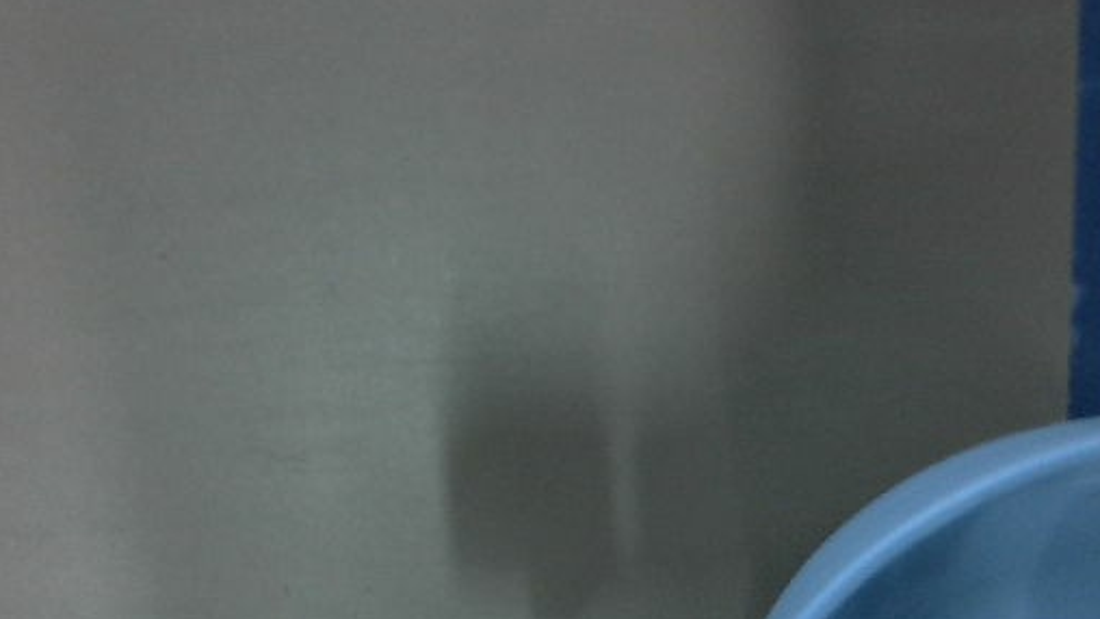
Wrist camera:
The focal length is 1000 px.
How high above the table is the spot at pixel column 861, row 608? 1.5 centimetres
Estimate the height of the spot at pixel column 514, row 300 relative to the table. 0.0 centimetres
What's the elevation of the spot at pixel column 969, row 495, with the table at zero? 1.7 centimetres
